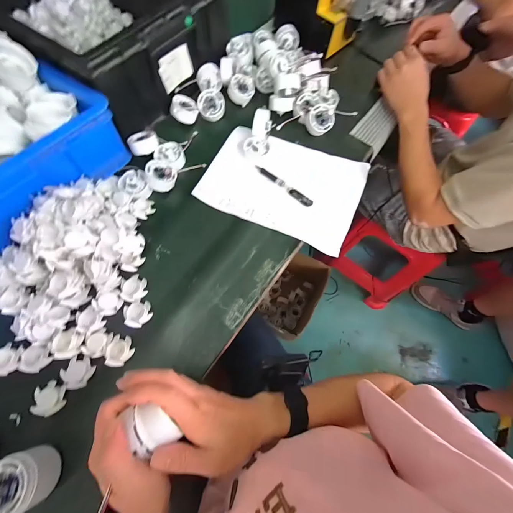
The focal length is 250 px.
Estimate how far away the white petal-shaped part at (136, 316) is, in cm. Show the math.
Edge pixels: (123, 314), (153, 314)
Actual span parallel to the image plane ≈ 4.7 cm
Apparent span = 153 − 123 = 30 px
Distance = focal length × actual span / apparent span = 250 × 4.7 / 30 = 39.2 cm
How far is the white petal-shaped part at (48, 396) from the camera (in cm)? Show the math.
Edge pixels: (50, 380), (50, 416)
Actual span parallel to the image plane ≈ 4.9 cm
Apparent span = 416 − 380 = 36 px
Distance = focal length × actual span / apparent span = 250 × 4.9 / 36 = 34.0 cm
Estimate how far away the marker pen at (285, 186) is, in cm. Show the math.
Edge pixels: (255, 166), (312, 205)
Actual span parallel to the image plane ≈ 13.4 cm
Apparent span = √((312 − 255)² + (205 − 166)²) = 69 px
Distance = focal length × actual span / apparent span = 250 × 13.4 / 69 = 48.6 cm
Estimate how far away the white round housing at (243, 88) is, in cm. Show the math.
Edge pixels: (241, 73), (241, 107)
Actual span parallel to the image plane ≈ 7.6 cm
Apparent span = 107 − 73 = 34 px
Distance = focal length × actual span / apparent span = 250 × 7.6 / 34 = 55.9 cm
